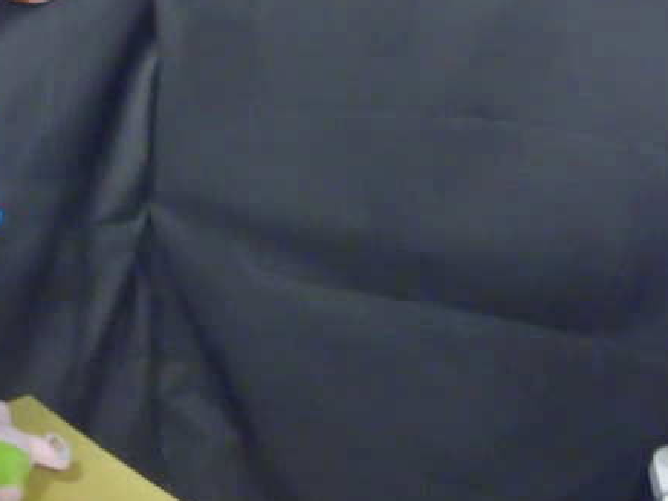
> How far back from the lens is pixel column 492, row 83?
689 millimeters
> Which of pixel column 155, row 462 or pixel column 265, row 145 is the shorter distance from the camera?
Pixel column 265, row 145
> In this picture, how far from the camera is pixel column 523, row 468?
773 millimeters
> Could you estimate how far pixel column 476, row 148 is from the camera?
722 millimeters
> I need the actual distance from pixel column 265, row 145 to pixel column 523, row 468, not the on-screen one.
804 millimeters
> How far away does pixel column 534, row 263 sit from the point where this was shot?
709 millimeters
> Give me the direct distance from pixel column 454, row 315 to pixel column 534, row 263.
167 millimeters
